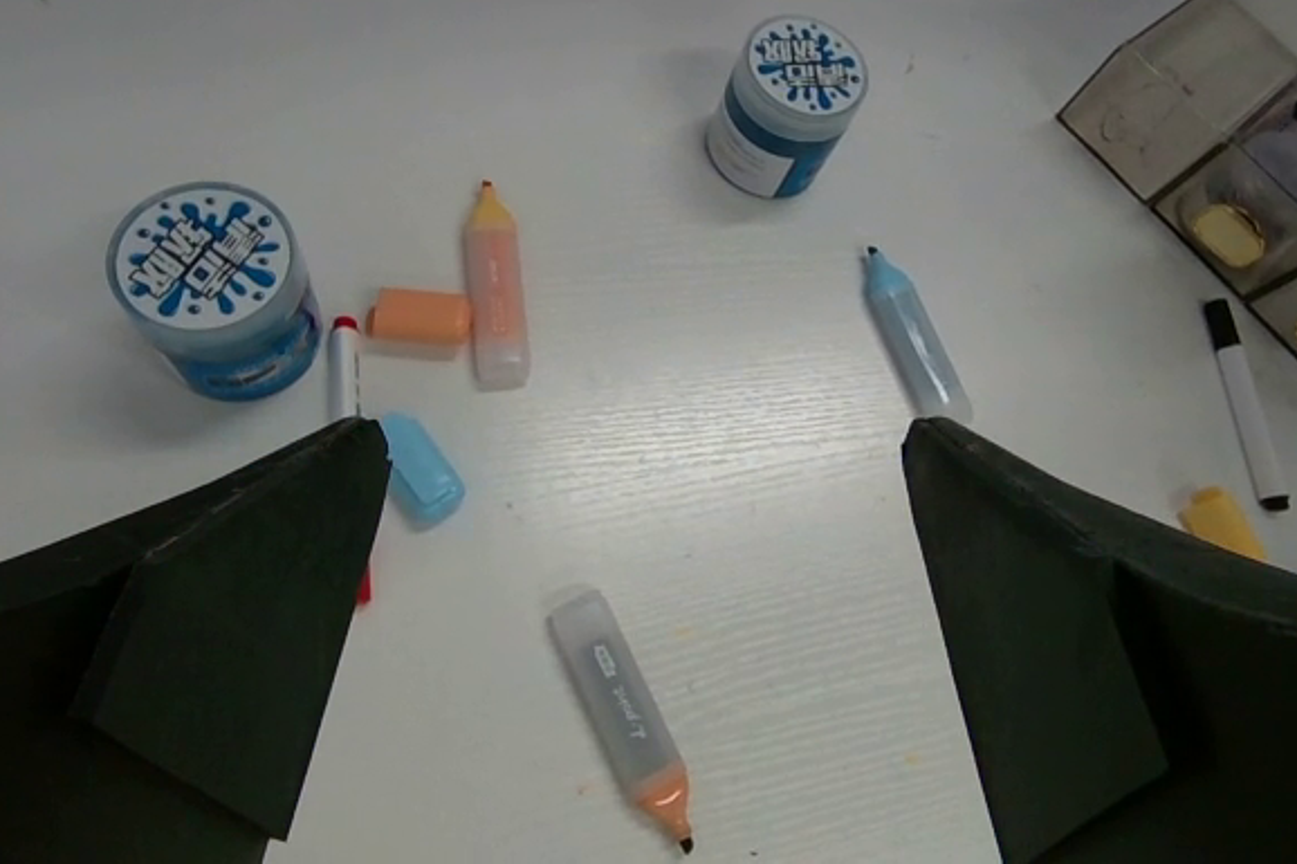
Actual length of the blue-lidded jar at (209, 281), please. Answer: 8.7 centimetres
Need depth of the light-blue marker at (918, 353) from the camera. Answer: 43.7 centimetres
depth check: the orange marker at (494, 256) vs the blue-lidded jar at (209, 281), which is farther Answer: the orange marker
